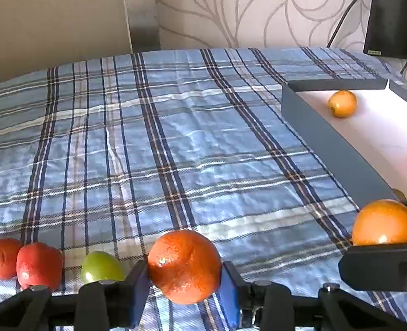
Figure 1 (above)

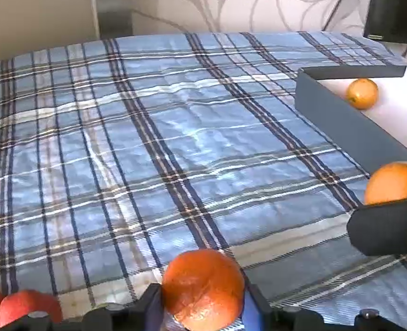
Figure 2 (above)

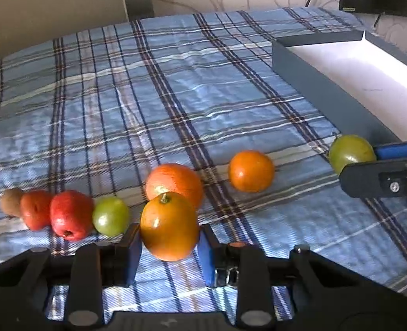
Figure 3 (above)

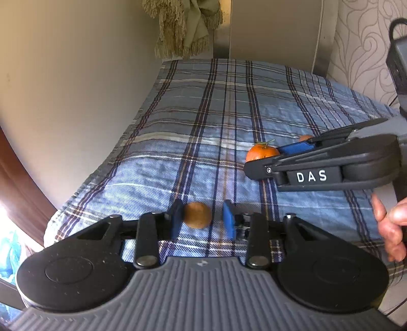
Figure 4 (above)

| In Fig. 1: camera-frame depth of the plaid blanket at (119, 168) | 28 cm |
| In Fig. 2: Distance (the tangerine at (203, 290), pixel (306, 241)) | 9 cm |
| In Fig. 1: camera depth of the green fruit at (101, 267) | 17 cm |
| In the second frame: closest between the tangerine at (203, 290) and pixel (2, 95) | the tangerine at (203, 290) |
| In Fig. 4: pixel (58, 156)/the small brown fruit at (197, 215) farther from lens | pixel (58, 156) |
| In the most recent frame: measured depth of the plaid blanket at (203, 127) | 27 cm |
